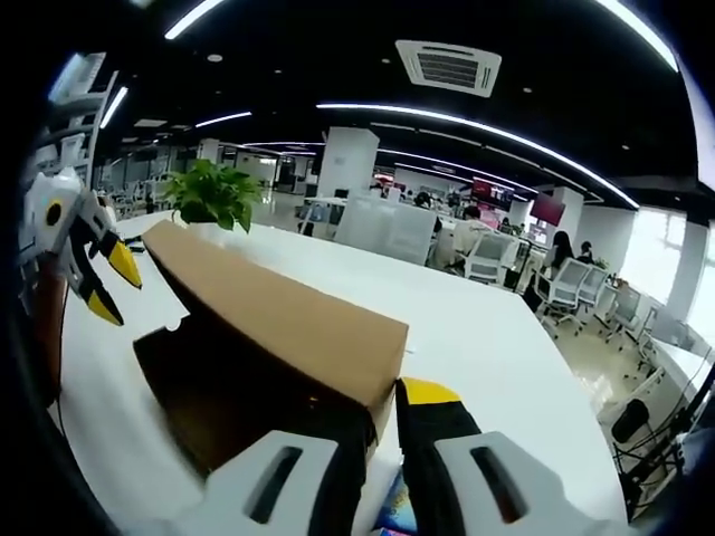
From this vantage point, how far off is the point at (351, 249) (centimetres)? 105.4
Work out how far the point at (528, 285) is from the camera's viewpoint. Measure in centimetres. 267.3
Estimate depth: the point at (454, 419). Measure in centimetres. 6.8
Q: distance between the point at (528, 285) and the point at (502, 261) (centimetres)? 69.1
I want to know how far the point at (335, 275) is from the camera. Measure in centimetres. 74.3
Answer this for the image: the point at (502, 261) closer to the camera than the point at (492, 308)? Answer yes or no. no
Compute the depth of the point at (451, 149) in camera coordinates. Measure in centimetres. 489.4
